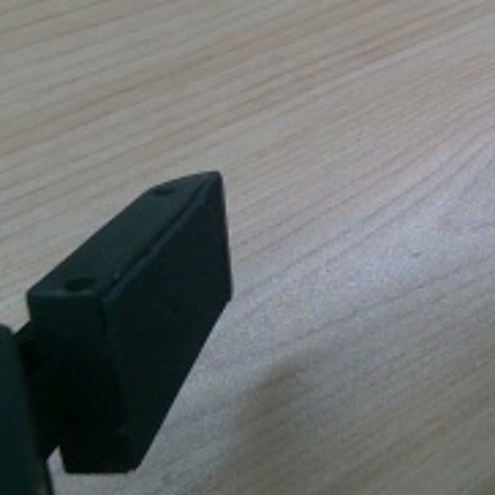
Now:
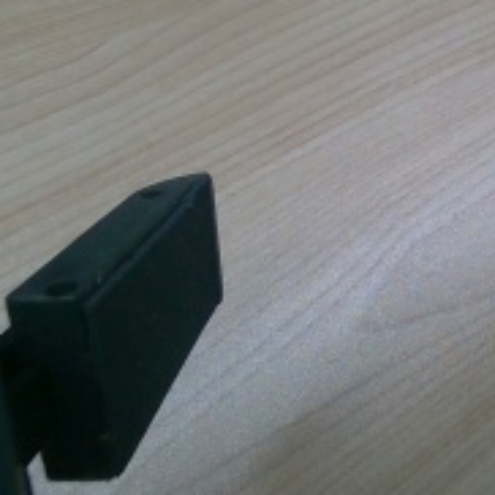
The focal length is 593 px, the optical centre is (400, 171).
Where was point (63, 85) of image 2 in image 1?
out of view
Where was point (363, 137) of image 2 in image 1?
[448, 53]
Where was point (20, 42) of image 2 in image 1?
out of view
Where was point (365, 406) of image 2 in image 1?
[445, 297]
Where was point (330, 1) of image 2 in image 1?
out of view
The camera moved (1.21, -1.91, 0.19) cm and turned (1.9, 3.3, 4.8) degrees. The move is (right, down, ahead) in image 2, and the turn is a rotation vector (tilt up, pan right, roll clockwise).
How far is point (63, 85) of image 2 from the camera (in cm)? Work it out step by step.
Same point in image 1: out of view, so can't triangulate
Depth by eye ≈ 18.0 cm
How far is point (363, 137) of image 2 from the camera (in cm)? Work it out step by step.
Same point in image 1: (448, 53)
Lens distortion: small
Corrected for the turn = (448, 53) rotated by (-1.9, -3.3, -4.8) degrees = (404, 71)
Disparity in y = 71 − 137 = -66 px
Pixels from centre = 71 − 171 = -100 px
Depth = (focal length × move down − pixels from centre × move ahead) ÷ disparity = (593 × (-1.91) − (-100) × 0.19) ÷ (-66) = (-1132.63 − (-19)) ÷ (-66) = -1113.63 ÷ (-66) = 16.9 cm
